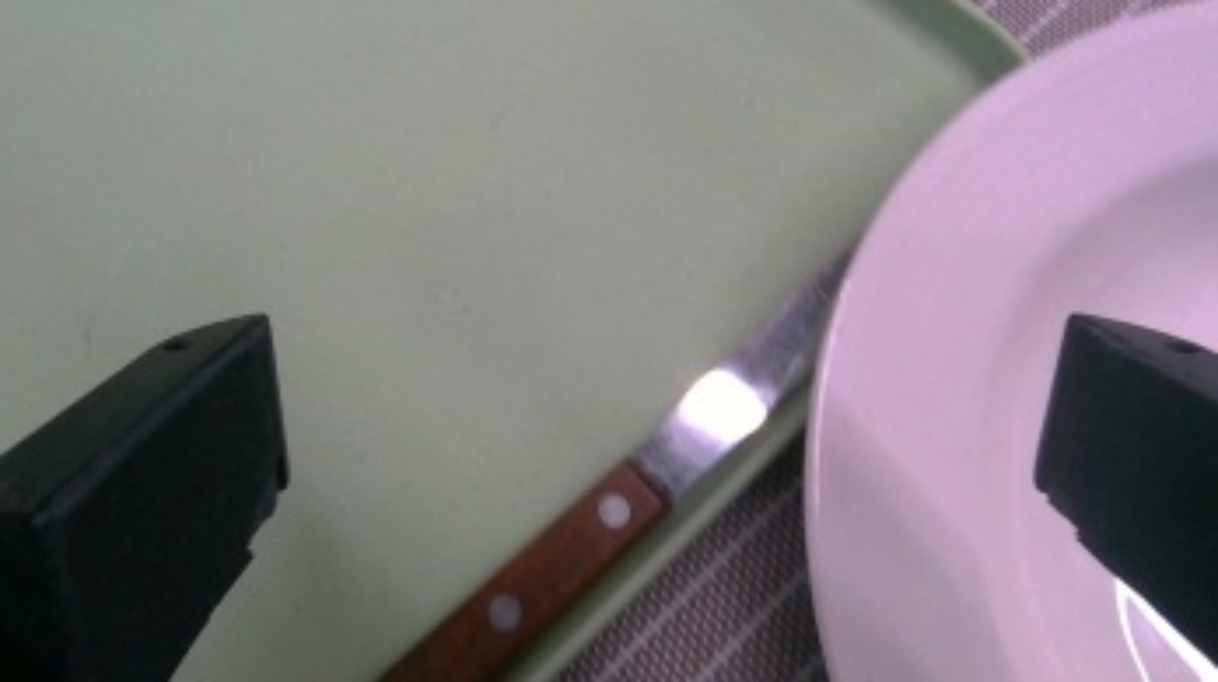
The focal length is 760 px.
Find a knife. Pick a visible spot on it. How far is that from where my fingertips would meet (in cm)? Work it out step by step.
Where the fingertips would meet: at (646, 337), depth: about 11.2 cm
Knife: at (460, 655), depth: about 13.9 cm
Forward = object depth - fingertip depth = 13.9 - 11.2 = 2.7 cm
Right of the fingertips: about -3.2 cm
Down from the fingertips: about 6.0 cm
Distance = sqrt(forward^2 + right^2 + down^2) = sqrt(2.7^2 + (-3.2)^2 + 6.0^2) = 7.3 cm
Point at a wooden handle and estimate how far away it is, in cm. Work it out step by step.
Location: (519, 603)
Edge pixels: (486, 581), (538, 639)
Size in the image = sqrt((538 - 486)^2 + (639 - 581)^2) = 78 px
Physical size: about 1.4 cm
Distance from the camera = focal length * physical size / size in the image = 760 * 1.4 / 78 = 13.6 cm
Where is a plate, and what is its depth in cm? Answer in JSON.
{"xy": [1114, 194], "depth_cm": 14.6}
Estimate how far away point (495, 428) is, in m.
0.164
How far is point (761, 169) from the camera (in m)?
0.183
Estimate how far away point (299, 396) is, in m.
0.168
